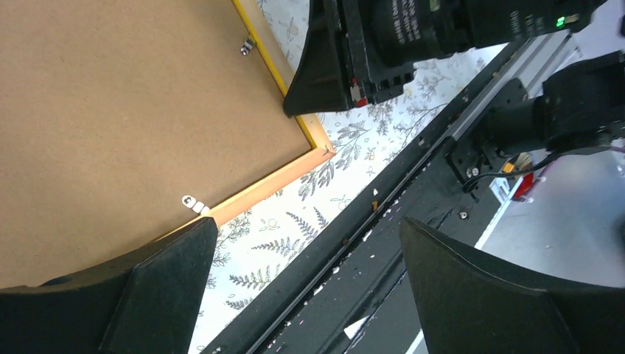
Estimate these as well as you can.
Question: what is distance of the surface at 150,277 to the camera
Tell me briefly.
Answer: 3 in from the camera.

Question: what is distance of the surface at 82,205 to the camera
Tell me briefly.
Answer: 9 in from the camera.

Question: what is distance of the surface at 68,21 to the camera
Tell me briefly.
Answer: 9 in from the camera.

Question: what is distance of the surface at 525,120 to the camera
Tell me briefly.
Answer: 14 in from the camera.

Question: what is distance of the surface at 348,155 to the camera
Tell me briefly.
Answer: 13 in from the camera.

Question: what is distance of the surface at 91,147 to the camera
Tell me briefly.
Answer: 9 in from the camera.

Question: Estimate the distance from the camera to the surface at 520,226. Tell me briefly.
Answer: Around 17 in.

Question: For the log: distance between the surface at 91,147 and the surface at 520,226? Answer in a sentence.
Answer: The distance is about 19 in.

